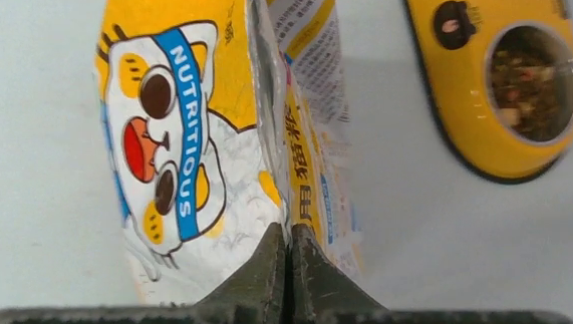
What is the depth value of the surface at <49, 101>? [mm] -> 364
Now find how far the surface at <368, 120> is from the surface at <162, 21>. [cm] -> 28.9
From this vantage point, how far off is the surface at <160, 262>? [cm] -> 22.2
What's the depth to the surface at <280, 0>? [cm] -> 22.3
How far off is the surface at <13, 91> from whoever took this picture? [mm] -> 357
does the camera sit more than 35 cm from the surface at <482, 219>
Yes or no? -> yes
